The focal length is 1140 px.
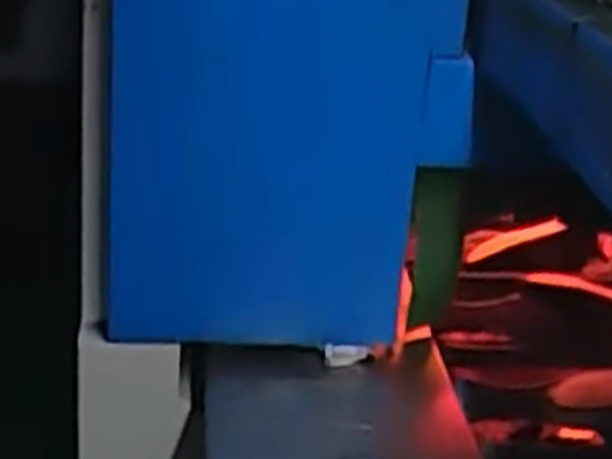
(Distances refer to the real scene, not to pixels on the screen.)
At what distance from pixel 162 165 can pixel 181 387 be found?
0.900ft

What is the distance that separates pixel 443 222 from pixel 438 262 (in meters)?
0.069

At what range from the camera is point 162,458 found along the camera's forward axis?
1205 millimetres

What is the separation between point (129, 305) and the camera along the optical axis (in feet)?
5.272

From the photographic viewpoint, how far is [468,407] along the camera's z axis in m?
1.207

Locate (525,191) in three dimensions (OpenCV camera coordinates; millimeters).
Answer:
(207, -36, 1069)

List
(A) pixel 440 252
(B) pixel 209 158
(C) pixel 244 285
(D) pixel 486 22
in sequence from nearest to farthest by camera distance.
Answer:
(D) pixel 486 22 < (A) pixel 440 252 < (B) pixel 209 158 < (C) pixel 244 285

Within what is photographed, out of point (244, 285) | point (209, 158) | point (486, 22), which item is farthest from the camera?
point (244, 285)

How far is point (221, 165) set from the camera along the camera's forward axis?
1.316 metres

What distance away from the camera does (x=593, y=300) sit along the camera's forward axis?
136.6 centimetres

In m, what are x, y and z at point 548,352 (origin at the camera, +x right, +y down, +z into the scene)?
(0.298, 0.152, 1.398)

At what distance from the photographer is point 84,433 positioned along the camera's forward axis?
1212mm

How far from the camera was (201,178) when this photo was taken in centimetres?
132.0

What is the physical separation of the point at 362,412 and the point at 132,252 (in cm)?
49.6

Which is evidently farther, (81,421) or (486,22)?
(81,421)

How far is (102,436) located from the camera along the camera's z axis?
121.3cm

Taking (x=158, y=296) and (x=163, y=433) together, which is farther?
(x=158, y=296)

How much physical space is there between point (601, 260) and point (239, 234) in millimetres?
513

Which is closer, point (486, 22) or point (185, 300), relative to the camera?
point (486, 22)

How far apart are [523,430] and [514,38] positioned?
52.6cm

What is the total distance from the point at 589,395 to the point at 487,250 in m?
0.394

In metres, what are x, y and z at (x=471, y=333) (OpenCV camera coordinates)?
(0.205, 0.128, 1.407)

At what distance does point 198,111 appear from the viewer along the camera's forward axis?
3.859ft
